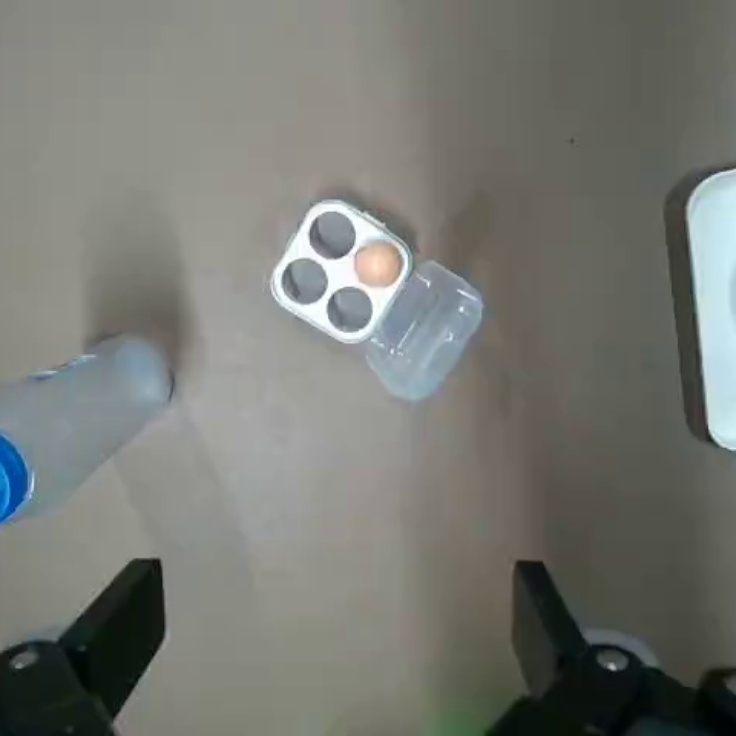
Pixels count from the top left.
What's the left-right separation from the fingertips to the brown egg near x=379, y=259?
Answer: Best guess: 0.3 in right.
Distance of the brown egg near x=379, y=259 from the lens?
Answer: It's 19.5 in away.
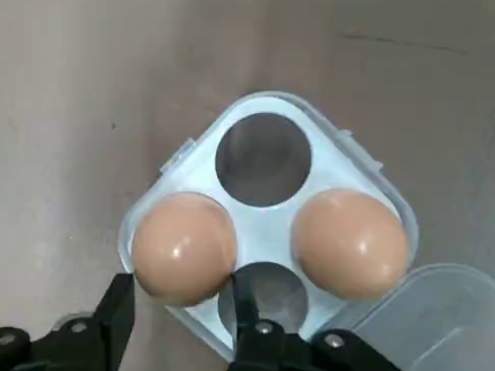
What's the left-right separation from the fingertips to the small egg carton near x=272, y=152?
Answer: Best guess: 1.6 in right.
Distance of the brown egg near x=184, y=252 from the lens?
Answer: It's 5.5 in away.
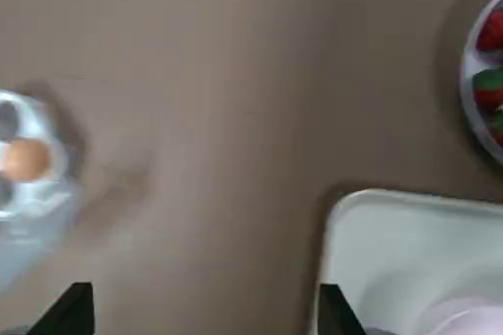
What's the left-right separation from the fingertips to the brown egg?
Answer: Best guess: 6.7 in left.
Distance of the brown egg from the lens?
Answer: It's 13.0 in away.
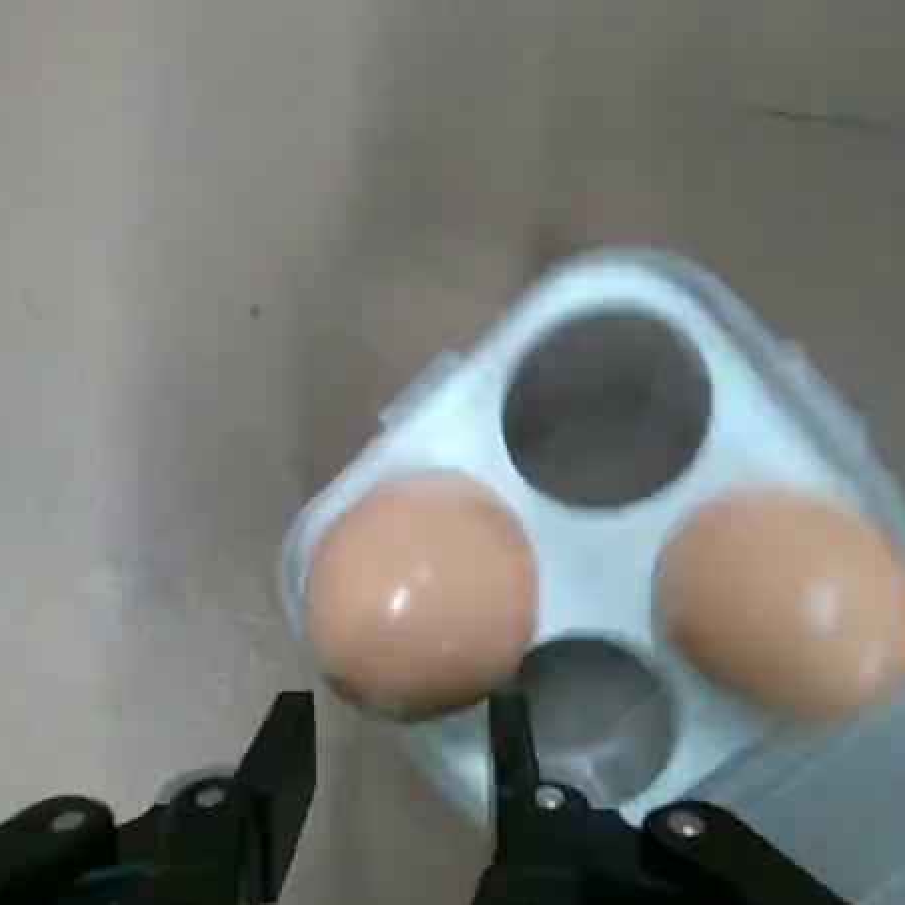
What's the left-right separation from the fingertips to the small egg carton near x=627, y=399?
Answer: Best guess: 1.9 in right.
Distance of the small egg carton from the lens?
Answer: It's 6.9 in away.
